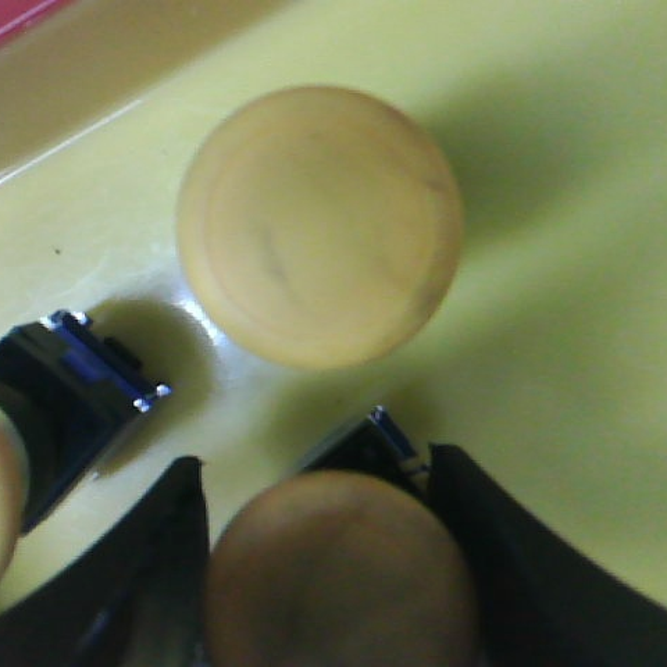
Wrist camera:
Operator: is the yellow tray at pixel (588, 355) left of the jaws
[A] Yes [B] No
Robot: [B] No
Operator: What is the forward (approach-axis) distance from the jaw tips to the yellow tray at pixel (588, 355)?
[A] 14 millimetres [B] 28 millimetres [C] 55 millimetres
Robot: [C] 55 millimetres
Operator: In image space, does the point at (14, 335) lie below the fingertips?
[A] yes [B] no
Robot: [B] no
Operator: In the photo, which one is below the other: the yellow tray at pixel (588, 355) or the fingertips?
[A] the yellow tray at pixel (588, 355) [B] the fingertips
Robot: [B] the fingertips
